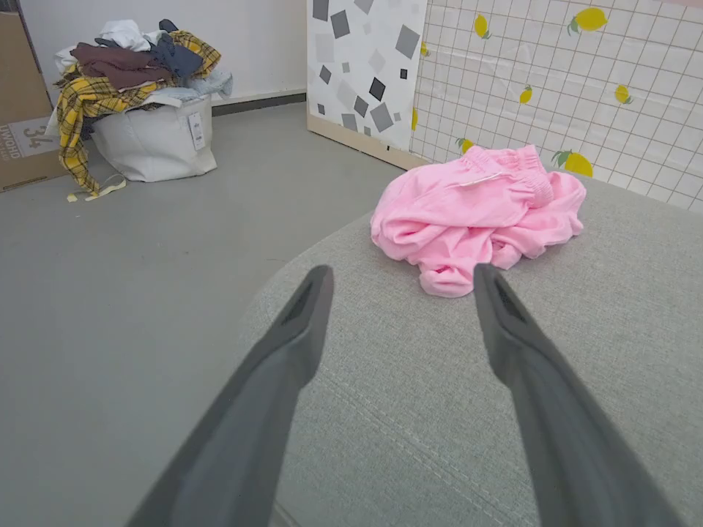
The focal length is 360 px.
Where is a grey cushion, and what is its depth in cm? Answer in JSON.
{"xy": [698, 317], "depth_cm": 27.7}
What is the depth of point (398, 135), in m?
1.295
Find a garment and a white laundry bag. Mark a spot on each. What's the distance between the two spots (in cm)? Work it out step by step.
Garment: at (469, 211), depth ≈ 29.7 cm
White laundry bag: at (154, 143), depth ≈ 106.6 cm
Offset in the image plane ≈ 82.4 cm
Depth offset = 106.6 − 29.7 = 76.9 cm
Distance = √(offset in the image plane² + depth offset²) = √(82.4² + 76.9²) = 112.7 cm
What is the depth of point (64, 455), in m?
0.498
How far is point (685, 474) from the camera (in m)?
0.190
